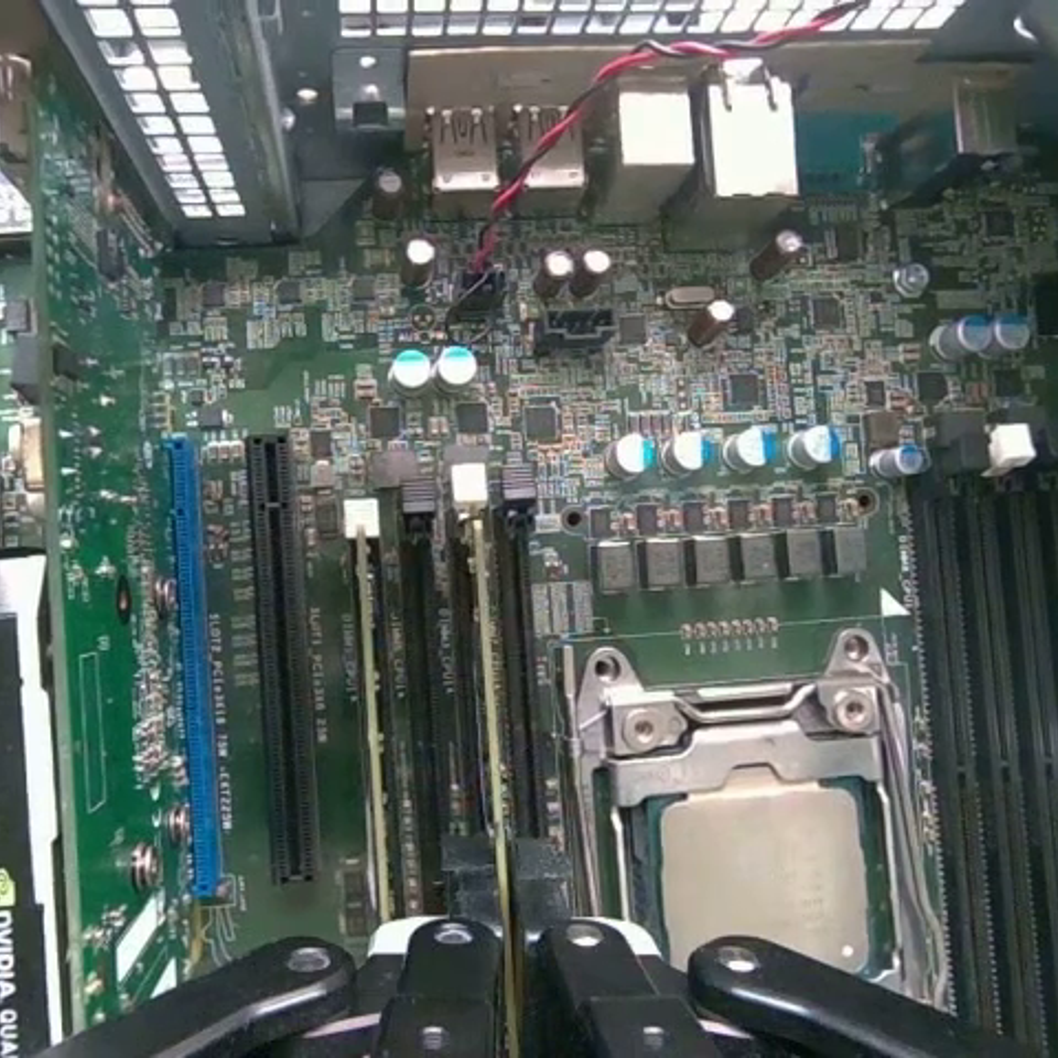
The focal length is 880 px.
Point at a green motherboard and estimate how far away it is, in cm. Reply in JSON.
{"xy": [737, 375], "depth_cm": 19.2}
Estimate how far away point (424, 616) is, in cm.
18.1
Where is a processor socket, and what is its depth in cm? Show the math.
Pixel: (759, 816)
Edge pixels: (662, 869), (865, 869)
Size in pixels = 865 - 662 = 203 px
Physical size ~ 4.4 cm
Depth = focal length * physical size / size in pixels = 880 * 4.4 / 203 = 19.1 cm
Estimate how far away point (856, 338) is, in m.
0.196
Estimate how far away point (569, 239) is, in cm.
19.1
